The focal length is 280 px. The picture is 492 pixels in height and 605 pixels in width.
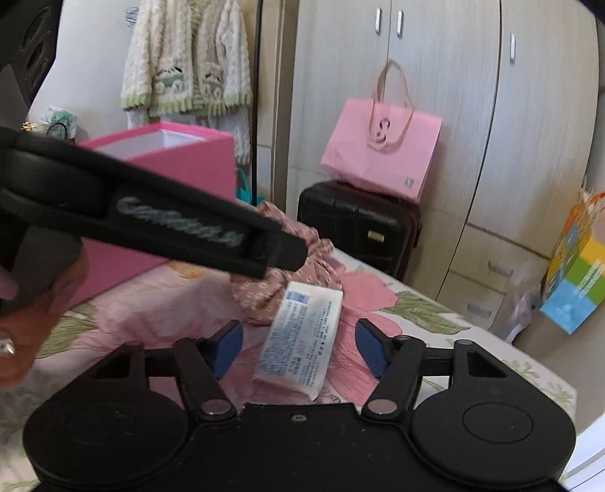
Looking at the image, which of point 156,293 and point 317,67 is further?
point 317,67

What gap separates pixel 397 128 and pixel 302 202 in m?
0.370

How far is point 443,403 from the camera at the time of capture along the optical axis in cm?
5.1

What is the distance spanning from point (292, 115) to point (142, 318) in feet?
3.263

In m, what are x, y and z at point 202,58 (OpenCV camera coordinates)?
(-0.396, -0.833, 0.876)

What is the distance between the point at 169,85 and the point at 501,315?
58.83 inches

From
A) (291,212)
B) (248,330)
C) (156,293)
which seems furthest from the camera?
(291,212)

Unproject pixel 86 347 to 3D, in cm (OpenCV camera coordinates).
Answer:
(-16.7, 6.7, 16.7)

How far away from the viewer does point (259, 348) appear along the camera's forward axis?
0.194 metres

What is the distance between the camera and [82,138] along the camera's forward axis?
3.642ft

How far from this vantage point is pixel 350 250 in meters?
0.821

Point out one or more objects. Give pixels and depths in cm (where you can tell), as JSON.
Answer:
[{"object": "knitted cardigan", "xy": [189, 64], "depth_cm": 85.1}, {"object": "packet", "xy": [299, 337], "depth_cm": 17.3}, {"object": "pink box", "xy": [200, 165], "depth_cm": 24.3}, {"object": "cloth", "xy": [320, 270]}]

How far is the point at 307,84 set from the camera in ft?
2.893

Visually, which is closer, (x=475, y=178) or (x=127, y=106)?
(x=475, y=178)

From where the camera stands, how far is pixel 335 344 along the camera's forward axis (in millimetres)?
201

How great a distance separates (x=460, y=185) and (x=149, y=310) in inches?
34.78

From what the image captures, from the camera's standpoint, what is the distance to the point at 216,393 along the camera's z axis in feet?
0.200

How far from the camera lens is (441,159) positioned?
76.0 cm
